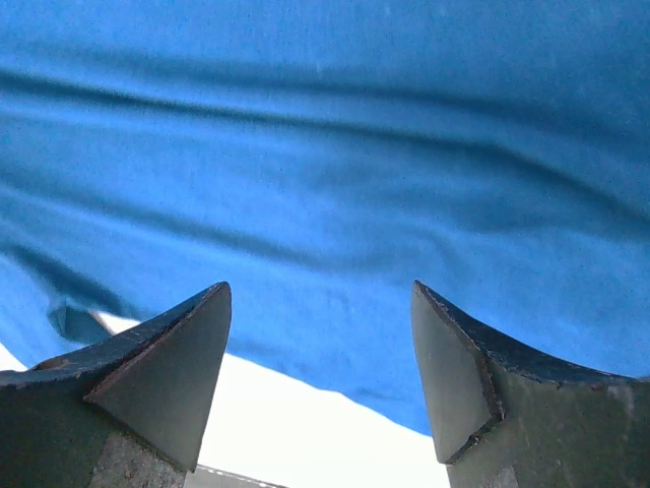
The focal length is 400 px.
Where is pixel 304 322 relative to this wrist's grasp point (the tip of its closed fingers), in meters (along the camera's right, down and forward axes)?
(-0.012, 0.030, 0.089)

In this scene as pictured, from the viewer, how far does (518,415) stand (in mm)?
61

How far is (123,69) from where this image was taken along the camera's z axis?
17.6 cm

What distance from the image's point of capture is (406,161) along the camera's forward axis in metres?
0.161

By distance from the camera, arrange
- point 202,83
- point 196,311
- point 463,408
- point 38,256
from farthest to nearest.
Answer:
point 38,256
point 202,83
point 196,311
point 463,408

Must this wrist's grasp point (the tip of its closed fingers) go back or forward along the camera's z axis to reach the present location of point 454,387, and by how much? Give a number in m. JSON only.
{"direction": "back", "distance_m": 0.055}

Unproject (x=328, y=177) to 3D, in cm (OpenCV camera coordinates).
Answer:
(-0.2, -2.8, 17.6)

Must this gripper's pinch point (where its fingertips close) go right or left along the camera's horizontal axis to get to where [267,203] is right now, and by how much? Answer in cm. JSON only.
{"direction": "left", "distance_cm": 2.7}

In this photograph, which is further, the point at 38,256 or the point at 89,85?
the point at 38,256

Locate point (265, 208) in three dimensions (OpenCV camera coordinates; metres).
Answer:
(-0.033, -0.016, 0.197)

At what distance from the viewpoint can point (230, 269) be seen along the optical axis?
231 mm

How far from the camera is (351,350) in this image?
0.785ft

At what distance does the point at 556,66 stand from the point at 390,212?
8.1cm

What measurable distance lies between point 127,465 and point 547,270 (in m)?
0.164

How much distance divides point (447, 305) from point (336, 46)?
0.323 feet

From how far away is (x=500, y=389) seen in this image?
2.70 inches

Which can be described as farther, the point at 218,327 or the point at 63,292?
the point at 63,292

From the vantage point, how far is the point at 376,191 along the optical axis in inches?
6.81

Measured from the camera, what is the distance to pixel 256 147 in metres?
0.178

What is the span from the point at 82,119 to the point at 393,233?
0.165 metres

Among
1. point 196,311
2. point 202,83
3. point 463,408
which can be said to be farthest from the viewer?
point 202,83

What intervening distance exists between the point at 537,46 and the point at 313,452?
32.7cm

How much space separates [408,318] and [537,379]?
151 mm

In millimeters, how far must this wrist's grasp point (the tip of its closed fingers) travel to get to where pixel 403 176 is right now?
59

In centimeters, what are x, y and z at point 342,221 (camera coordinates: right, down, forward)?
(0.4, -1.0, 18.7)

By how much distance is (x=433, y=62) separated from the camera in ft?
0.450
